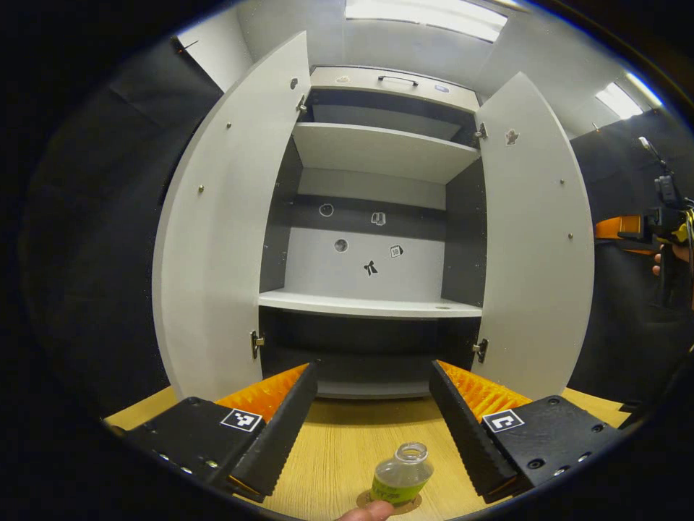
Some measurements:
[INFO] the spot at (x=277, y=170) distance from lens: 15.7 inches
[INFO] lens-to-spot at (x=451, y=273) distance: 23.4 inches
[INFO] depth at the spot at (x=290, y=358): 20.3 inches
